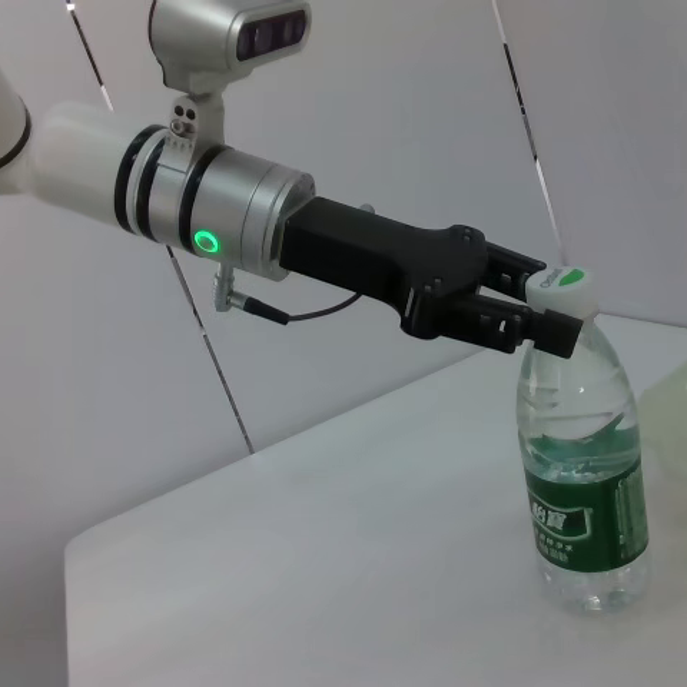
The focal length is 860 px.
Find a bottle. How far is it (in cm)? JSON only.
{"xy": [574, 404], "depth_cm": 43.5}
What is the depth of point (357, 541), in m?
0.638
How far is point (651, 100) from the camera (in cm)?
75.2
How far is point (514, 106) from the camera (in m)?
0.939
